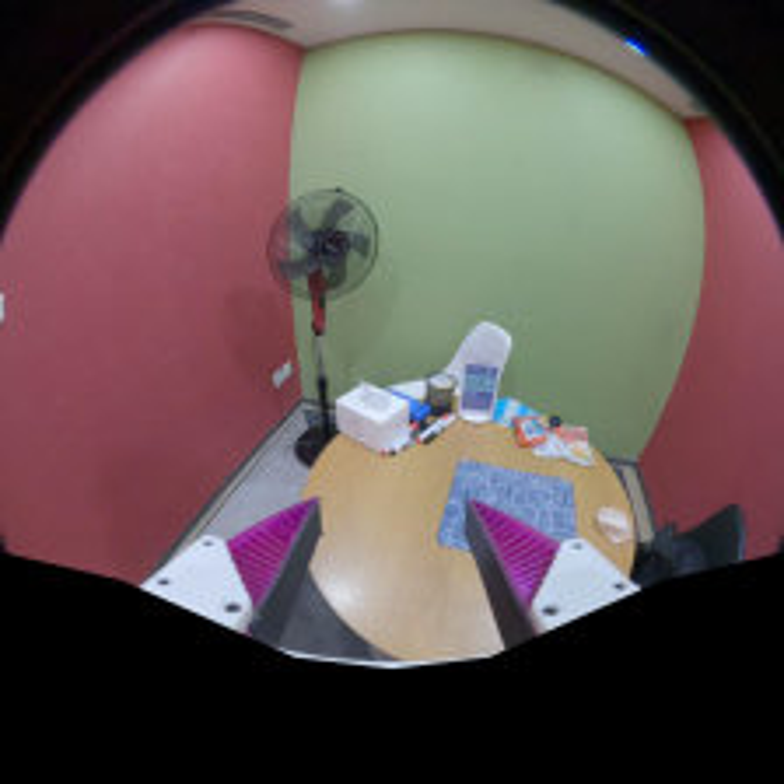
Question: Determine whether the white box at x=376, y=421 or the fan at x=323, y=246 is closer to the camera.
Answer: It's the white box.

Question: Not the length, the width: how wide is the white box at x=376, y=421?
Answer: I'd say 17.4 cm.

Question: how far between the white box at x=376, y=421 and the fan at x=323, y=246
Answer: I get 69.8 cm.

